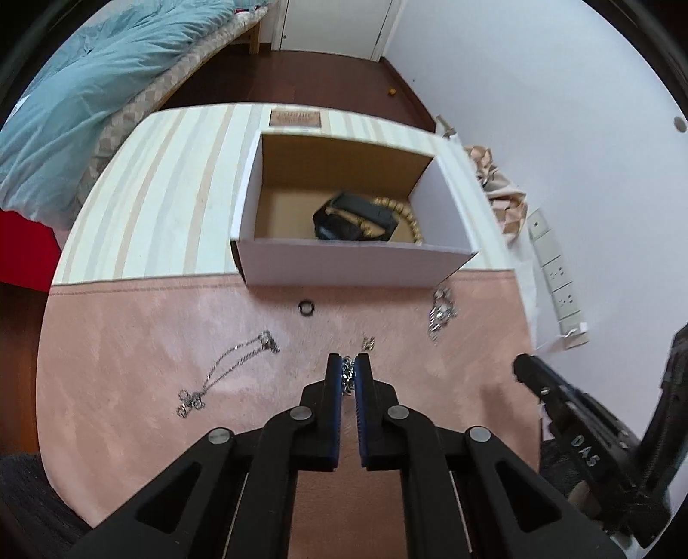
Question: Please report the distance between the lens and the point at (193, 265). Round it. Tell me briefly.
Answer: It's about 21 centimetres away.

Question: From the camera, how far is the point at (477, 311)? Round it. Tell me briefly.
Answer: The point at (477, 311) sits about 26 centimetres away.

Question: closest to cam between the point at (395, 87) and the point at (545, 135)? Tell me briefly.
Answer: Should be the point at (545, 135).

